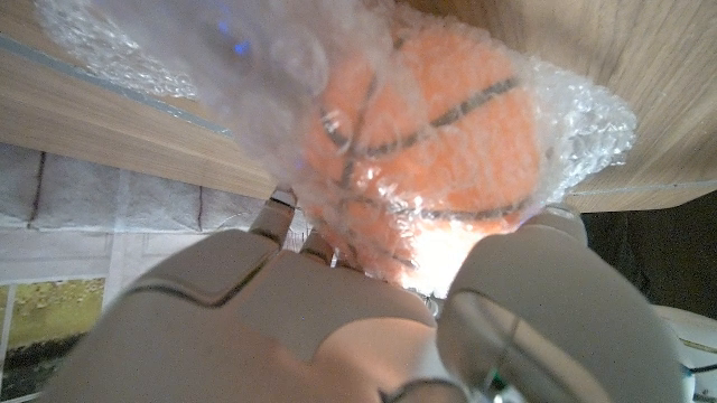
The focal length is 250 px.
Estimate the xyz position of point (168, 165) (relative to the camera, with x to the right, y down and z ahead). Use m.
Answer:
(-0.268, -0.058, 0.343)

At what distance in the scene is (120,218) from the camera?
36.5 cm

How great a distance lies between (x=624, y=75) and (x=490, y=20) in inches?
3.97

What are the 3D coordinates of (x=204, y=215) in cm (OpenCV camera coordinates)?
(-28.7, 0.9, 45.1)

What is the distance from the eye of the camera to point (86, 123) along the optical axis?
0.235 m

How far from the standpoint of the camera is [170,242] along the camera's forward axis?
41.0 centimetres

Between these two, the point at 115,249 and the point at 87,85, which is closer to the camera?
the point at 87,85

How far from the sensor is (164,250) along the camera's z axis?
40.3 centimetres

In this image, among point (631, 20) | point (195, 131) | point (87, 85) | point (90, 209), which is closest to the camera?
point (631, 20)

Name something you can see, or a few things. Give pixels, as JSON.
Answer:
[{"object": "wrap", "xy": [213, 50]}, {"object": "ball", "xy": [431, 151]}]

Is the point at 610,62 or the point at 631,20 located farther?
the point at 610,62

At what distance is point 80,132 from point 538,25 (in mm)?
396

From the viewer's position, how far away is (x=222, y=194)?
483mm

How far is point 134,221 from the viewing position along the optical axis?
1.234ft

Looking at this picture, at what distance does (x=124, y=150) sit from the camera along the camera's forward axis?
0.295m

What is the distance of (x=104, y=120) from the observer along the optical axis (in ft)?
0.745

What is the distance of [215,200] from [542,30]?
1.675 feet

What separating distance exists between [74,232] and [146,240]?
0.074 metres
